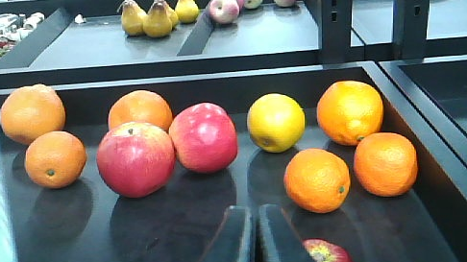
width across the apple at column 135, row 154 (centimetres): 9.6
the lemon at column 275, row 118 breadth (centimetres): 8.1
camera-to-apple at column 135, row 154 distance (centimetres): 57.7
